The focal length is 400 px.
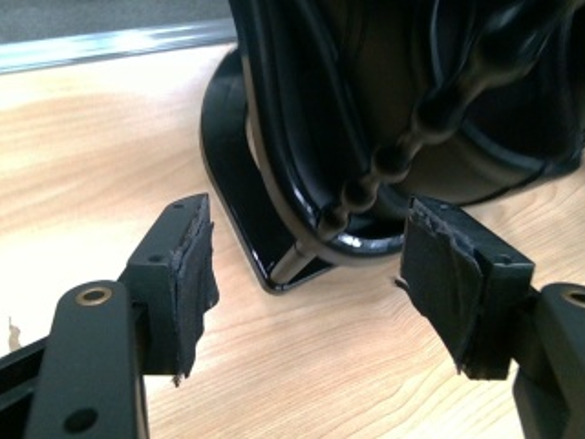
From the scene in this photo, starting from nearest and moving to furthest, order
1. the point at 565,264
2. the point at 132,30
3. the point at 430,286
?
1. the point at 430,286
2. the point at 565,264
3. the point at 132,30

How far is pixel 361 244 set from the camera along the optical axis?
8.59 inches

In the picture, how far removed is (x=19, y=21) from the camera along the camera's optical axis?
106.9cm

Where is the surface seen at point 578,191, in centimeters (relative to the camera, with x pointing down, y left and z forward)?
(-3.1, -31.3, 45.1)

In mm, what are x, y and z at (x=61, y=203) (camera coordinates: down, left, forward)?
(-11, 169, 279)

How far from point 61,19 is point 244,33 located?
1.231m

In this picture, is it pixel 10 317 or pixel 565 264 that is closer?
pixel 10 317

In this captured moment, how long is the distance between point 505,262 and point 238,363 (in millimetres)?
233

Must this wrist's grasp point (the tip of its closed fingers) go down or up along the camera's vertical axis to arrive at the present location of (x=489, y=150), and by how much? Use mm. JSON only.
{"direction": "up", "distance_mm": 27}

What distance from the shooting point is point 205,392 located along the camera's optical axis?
0.260 m

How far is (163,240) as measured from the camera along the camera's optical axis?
0.080 m

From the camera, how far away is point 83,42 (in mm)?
1097

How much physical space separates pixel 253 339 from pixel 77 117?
0.733ft

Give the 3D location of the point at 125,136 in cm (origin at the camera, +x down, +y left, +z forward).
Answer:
(-6.8, 13.7, 31.6)

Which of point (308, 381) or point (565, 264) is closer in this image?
point (308, 381)

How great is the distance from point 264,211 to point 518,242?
10.03 inches

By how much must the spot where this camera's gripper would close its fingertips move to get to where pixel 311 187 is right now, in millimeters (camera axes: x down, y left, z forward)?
(-18, -6, 92)

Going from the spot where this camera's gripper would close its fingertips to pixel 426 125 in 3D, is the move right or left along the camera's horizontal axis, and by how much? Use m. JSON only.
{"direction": "right", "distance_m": 0.039}

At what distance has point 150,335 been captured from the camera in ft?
0.240

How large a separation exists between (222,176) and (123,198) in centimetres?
7.8

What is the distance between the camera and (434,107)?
0.404 ft

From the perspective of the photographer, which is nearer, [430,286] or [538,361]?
[538,361]

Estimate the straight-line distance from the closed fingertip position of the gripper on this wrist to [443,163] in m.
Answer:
0.079

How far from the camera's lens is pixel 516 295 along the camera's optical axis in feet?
0.243

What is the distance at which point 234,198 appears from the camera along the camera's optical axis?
31.2 centimetres

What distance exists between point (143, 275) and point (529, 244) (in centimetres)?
41.6

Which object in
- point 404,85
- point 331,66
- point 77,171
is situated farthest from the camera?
point 77,171
